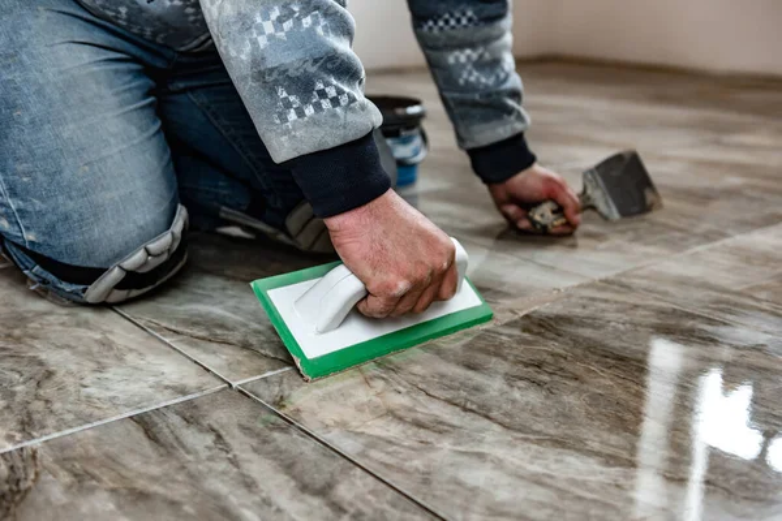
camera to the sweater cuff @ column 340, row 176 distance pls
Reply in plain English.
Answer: From where the picture was taken, the sweater cuff @ column 340, row 176 is about 127.2 centimeters away.
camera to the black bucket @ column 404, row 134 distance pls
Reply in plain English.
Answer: From where the picture was taken, the black bucket @ column 404, row 134 is about 202.6 centimeters away.
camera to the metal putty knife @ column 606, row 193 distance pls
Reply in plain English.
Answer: From where the picture was taken, the metal putty knife @ column 606, row 193 is about 181.4 centimeters away.
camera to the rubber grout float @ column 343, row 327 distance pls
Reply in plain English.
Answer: From where the picture was taken, the rubber grout float @ column 343, row 327 is about 133.3 centimeters away.
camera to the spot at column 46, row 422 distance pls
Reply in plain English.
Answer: From where the picture was taken, the spot at column 46, row 422 is about 122.3 centimeters away.
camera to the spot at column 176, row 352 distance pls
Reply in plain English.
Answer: From where the picture was taken, the spot at column 176, row 352 is about 136.8 centimeters away.
